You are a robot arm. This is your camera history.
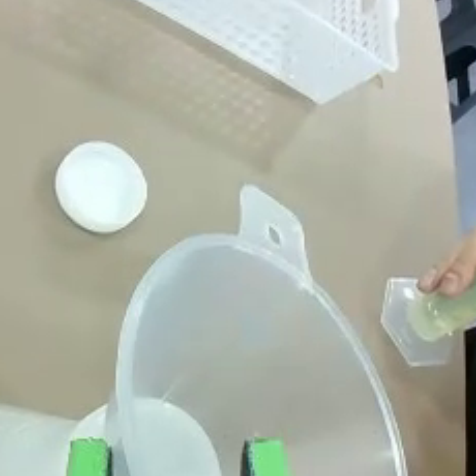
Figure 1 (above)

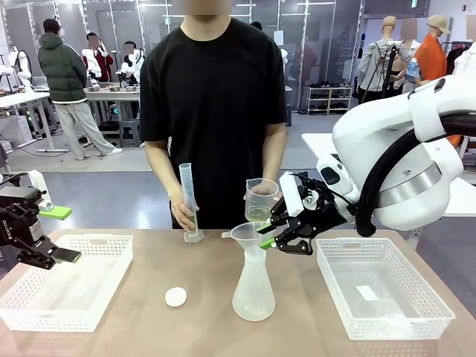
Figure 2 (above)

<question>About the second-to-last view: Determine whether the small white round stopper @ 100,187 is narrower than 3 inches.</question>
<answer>Yes</answer>
